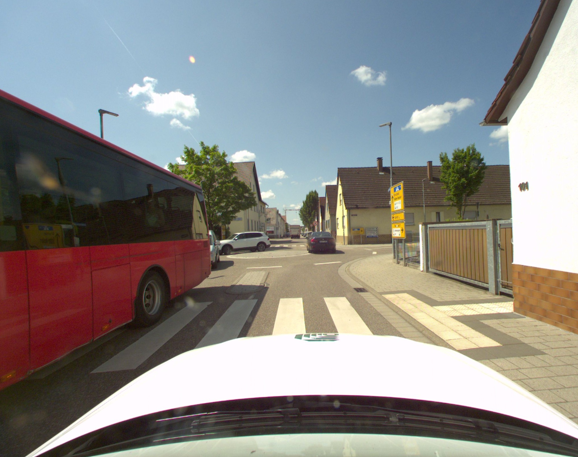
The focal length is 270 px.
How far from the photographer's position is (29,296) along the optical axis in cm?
276

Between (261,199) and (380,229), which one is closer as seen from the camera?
(380,229)

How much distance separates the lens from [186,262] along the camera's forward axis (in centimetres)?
638

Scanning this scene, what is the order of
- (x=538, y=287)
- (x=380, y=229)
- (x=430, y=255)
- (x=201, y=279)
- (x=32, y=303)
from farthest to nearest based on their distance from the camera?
(x=380, y=229) > (x=430, y=255) > (x=201, y=279) > (x=538, y=287) > (x=32, y=303)

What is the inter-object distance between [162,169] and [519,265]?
22.5ft

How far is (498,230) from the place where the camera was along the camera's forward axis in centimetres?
545

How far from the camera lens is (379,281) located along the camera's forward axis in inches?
301

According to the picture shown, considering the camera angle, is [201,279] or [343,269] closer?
[201,279]

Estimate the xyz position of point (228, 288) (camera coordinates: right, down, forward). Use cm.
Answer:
(-159, 161, 751)

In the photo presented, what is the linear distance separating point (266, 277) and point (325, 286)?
7.71 feet

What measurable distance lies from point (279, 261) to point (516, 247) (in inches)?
437

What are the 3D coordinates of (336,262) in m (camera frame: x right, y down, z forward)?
(2.36, 1.61, 12.98)

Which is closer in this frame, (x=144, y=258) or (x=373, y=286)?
(x=144, y=258)

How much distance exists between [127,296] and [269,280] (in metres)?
4.83

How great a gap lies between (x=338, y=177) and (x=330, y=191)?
40.5 ft

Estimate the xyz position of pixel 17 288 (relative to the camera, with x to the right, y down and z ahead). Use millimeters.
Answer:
(-2413, 535, 2666)

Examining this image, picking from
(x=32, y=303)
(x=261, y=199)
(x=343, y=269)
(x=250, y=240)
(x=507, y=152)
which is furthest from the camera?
(x=261, y=199)

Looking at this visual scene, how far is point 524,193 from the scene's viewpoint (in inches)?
159

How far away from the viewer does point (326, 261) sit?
13.5 m

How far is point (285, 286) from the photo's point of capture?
749 cm

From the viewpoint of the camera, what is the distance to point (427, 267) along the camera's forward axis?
872cm

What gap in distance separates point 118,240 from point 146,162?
1.83 m

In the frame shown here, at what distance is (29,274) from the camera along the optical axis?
9.12 ft
